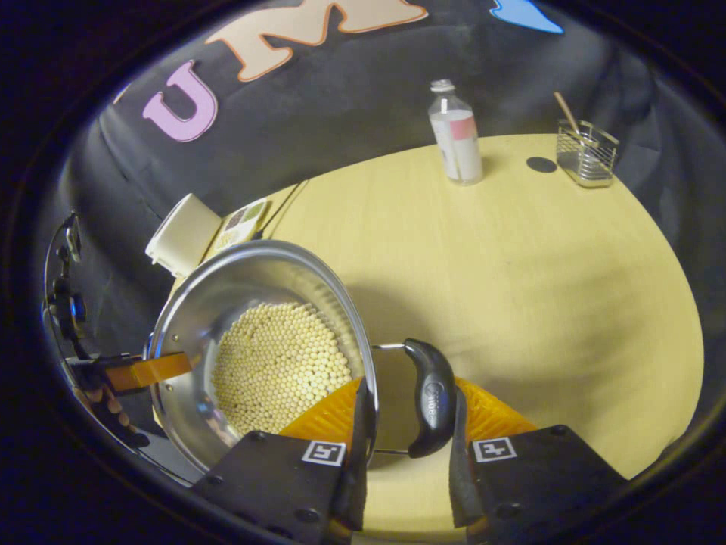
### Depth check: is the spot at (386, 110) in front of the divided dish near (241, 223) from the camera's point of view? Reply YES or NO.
YES

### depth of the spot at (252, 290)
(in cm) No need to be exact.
24 centimetres

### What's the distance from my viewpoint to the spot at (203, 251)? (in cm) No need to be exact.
59 centimetres

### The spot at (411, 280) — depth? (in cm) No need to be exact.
28 centimetres

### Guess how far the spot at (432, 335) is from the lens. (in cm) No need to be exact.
24 centimetres

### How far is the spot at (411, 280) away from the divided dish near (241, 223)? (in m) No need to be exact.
0.47 metres

